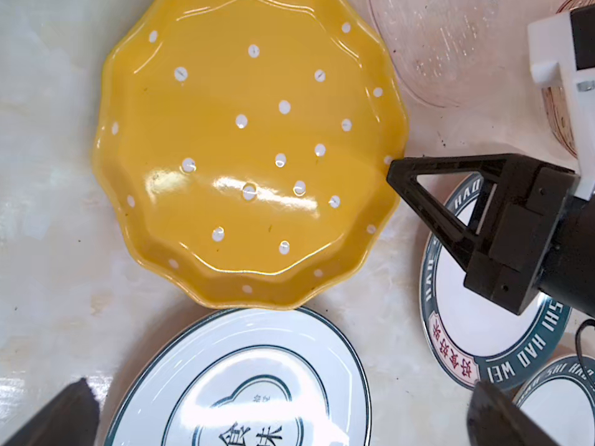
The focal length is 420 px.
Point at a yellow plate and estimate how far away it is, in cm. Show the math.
Pixel: (254, 130)
Opposite edges: (99, 118), (402, 153)
Size in pixels = √((402 − 99)² + (153 − 118)²) = 305 px
Physical size ≈ 20.0 cm
Distance = focal length × physical size / size in pixels = 420 × 20.0 / 305 = 27.5 cm
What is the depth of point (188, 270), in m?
0.249
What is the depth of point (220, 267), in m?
0.264
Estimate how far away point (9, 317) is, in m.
0.229
